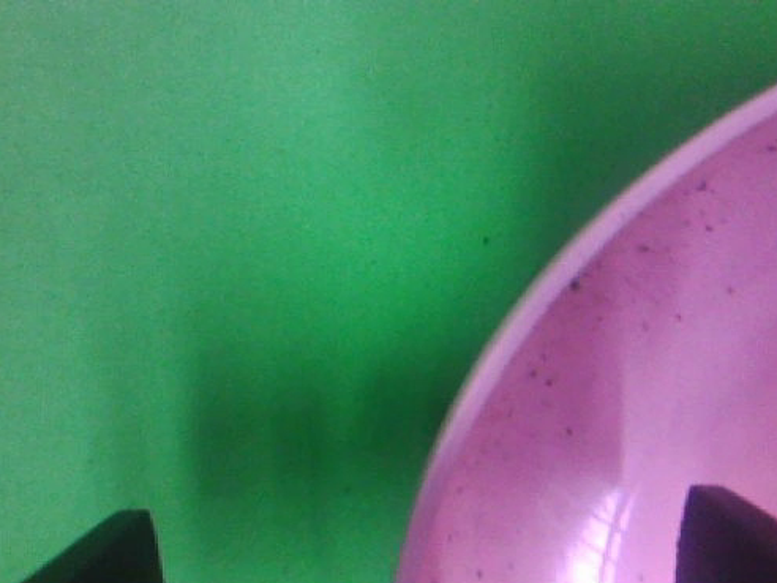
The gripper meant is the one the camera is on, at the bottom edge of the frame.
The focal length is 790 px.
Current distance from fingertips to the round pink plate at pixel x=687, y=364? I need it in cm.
6.0 centimetres.
